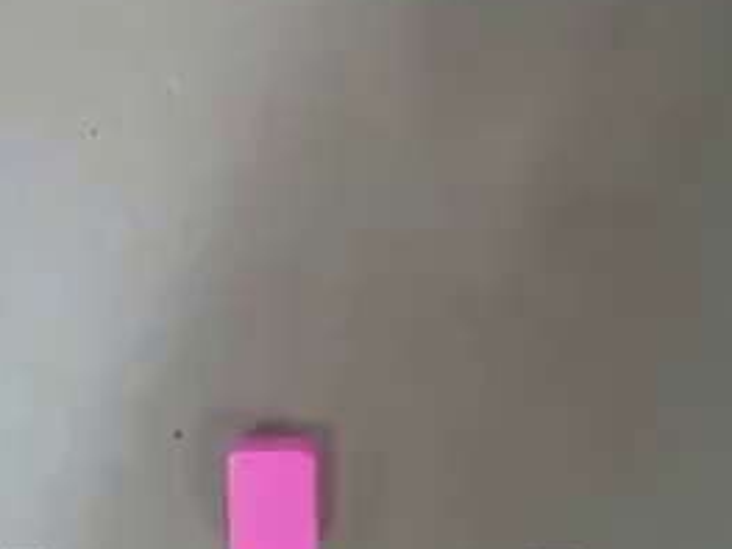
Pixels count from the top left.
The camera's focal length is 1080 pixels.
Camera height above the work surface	28.6 centimetres.
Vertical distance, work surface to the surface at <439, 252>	0.0 centimetres.
